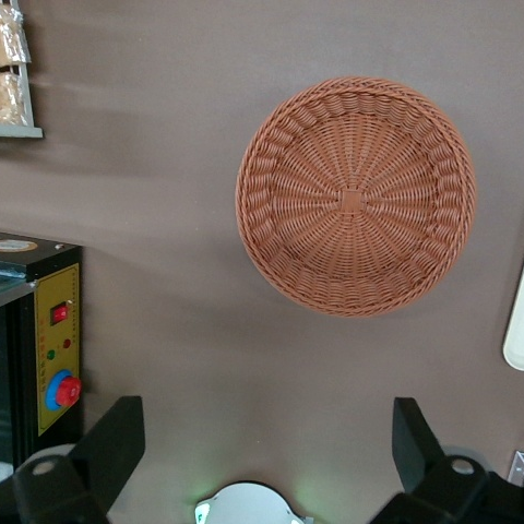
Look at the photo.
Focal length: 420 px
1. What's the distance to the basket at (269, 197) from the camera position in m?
0.567
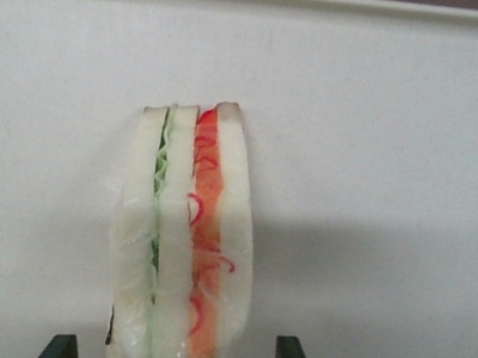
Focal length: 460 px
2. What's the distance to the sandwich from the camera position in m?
0.157
